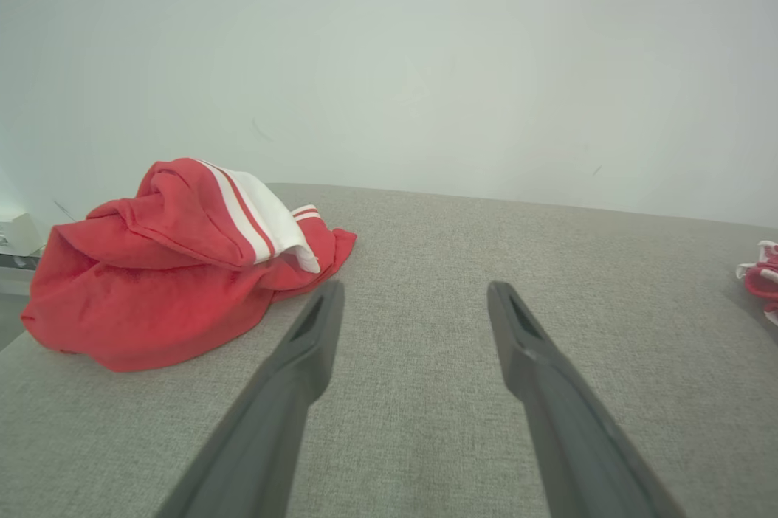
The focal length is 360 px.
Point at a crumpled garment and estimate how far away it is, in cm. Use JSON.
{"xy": [166, 272], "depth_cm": 19.8}
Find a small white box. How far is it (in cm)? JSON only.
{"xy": [7, 228], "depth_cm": 73.4}
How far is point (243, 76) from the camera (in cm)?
55.6
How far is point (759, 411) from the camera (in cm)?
19.9
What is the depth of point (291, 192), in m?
0.45
